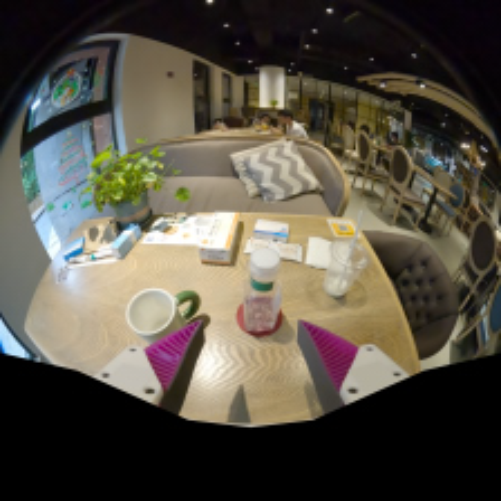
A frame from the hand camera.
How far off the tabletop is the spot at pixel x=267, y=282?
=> About 13.9 cm.
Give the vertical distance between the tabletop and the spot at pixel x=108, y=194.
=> About 15.4 cm.
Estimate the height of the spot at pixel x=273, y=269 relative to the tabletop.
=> About 16.2 cm.
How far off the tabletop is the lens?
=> About 33.7 cm.
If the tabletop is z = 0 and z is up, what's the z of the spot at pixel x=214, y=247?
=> About 5.1 cm.
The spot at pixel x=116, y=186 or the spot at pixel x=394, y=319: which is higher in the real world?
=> The spot at pixel x=116, y=186.
